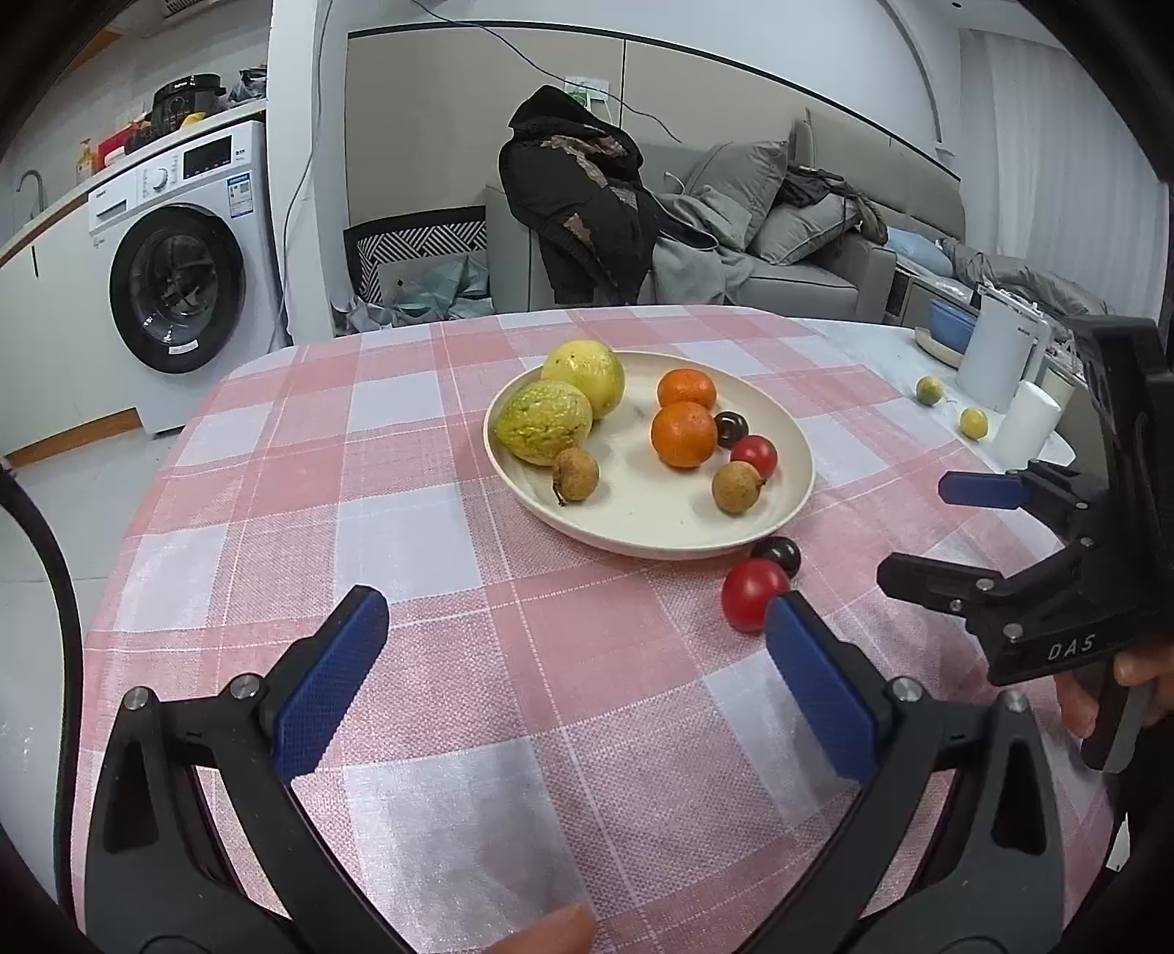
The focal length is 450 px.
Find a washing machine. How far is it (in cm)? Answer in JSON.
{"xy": [202, 312], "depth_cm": 90.5}
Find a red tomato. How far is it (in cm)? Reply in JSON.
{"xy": [756, 581], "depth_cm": 17.5}
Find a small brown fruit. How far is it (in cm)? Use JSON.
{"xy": [577, 472], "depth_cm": 23.4}
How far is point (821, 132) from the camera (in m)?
1.524
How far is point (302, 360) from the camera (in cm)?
39.2
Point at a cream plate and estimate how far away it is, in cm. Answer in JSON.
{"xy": [646, 508], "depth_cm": 24.3}
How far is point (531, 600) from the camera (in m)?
0.197
